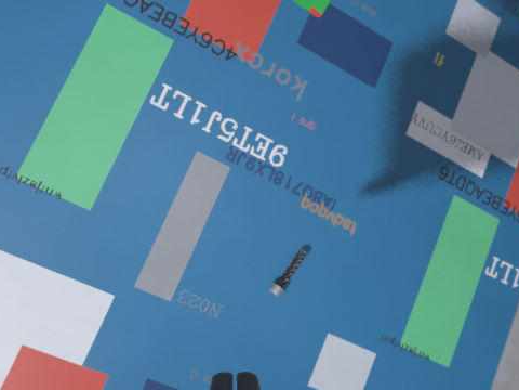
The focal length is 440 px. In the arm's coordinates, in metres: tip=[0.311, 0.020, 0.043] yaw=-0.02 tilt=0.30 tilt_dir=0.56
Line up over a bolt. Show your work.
Bolt: at (287, 274)
Where the gripper would land: (181, 300)
Offset right in the image ≈ 0.057 m
Offset up in the image ≈ 0.012 m
Image right, in the arm's axes = (cos(yaw), sin(yaw)) = (cos(-0.02), sin(-0.02)) = (1.000, -0.020)
Image up, in the arm's axes = (-sin(yaw), cos(yaw)) = (0.020, 1.000)
Move = offset right × image right + offset up × image up = 0.057 × (1.000, -0.020) + 0.012 × (0.020, 1.000) = (0.057, 0.011) m
New position = tip + move = (0.311, 0.020) + (0.057, 0.011) = (0.368, 0.031) m
Length of the move = √(0.057² + 0.011²) = 0.058 m
Lined up before the move (within 0.02 m)? 0.058 ≥ 0.02, so no
